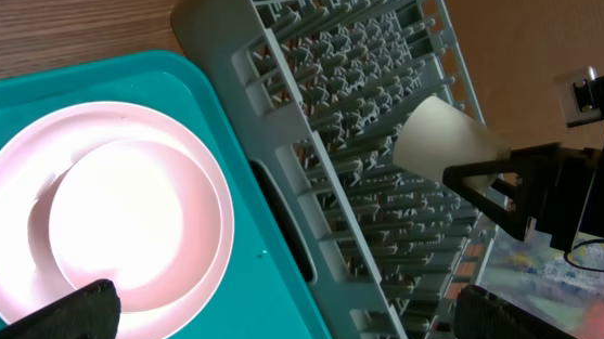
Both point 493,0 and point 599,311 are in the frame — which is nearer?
point 493,0

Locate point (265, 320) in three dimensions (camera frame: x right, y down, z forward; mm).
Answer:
(-38, 153, 354)

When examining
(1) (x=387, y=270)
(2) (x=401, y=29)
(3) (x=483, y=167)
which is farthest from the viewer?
(2) (x=401, y=29)

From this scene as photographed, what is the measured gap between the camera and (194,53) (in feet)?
1.114

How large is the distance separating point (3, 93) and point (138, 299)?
6.71 inches

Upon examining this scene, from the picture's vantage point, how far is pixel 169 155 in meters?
0.268

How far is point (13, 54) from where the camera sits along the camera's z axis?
245 mm

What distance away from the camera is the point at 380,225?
0.481 m

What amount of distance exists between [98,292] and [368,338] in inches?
13.84

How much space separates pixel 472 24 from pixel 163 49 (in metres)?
0.715

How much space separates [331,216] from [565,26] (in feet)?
2.287

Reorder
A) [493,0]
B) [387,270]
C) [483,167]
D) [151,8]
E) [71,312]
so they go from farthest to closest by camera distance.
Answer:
[493,0], [387,270], [151,8], [483,167], [71,312]

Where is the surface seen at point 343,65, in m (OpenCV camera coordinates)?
(0.060, -0.153, 0.522)

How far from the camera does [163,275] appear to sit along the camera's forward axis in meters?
0.279

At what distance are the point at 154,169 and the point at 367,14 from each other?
0.457 meters

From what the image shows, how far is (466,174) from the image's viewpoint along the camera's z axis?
1.004ft

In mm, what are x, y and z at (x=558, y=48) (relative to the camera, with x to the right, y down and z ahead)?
(522, -247, 733)

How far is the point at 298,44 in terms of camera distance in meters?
0.447

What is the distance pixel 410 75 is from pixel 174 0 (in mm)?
443

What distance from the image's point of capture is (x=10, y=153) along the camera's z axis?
0.215m

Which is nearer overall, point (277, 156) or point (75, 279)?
point (75, 279)

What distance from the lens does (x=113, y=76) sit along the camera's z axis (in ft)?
0.942
